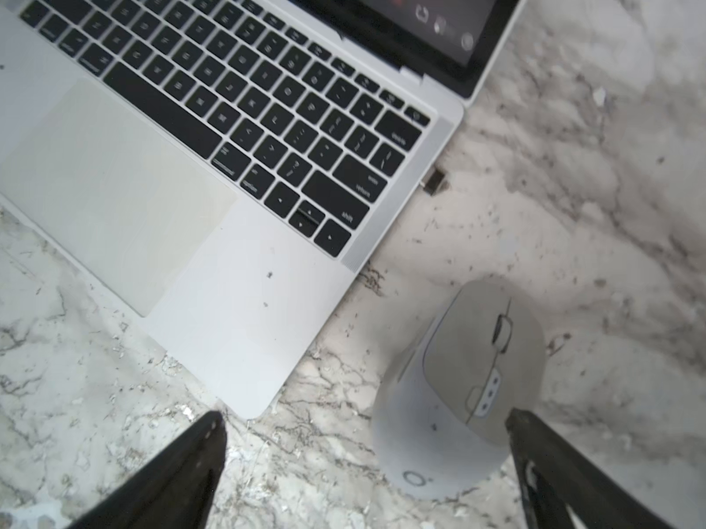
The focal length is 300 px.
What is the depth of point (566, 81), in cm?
19.1
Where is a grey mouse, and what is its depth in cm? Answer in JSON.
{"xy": [469, 371], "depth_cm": 13.2}
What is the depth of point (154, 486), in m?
0.067
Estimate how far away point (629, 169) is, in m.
0.182
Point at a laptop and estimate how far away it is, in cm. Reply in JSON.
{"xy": [213, 144], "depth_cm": 18.4}
